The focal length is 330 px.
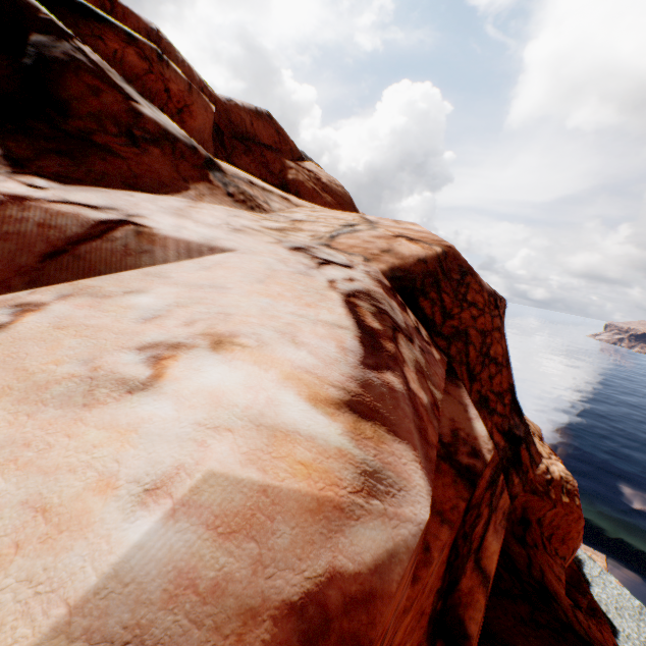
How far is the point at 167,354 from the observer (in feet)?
8.70

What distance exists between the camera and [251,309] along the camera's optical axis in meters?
3.44

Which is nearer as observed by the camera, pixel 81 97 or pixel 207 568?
pixel 207 568

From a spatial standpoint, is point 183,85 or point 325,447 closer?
point 325,447

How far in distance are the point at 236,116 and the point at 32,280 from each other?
17.2m

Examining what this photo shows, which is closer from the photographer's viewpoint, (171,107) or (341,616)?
(341,616)

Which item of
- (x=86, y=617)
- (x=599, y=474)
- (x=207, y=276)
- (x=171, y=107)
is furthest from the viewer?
(x=599, y=474)

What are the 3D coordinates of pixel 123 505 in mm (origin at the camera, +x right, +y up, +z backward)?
(-935, -860, -1530)

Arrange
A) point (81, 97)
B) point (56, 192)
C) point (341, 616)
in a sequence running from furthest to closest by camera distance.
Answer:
1. point (81, 97)
2. point (56, 192)
3. point (341, 616)

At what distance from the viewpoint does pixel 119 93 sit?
727 cm

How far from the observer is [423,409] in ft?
10.0

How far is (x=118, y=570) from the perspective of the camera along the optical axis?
4.37 ft

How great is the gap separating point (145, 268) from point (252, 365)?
2972 mm

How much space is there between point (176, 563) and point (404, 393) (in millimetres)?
2067

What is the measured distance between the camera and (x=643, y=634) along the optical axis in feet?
74.7

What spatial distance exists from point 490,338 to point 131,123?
366 inches

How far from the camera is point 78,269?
420 centimetres

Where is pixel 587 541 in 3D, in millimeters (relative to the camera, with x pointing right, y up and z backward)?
(26095, -21556, -32222)

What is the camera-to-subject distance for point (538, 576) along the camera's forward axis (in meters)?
9.82

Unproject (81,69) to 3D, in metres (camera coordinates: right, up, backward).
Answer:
(-5.05, 5.29, -6.80)

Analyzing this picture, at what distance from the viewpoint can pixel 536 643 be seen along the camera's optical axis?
24.4ft

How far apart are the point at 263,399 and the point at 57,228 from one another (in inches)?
165

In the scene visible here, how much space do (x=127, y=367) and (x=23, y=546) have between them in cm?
129
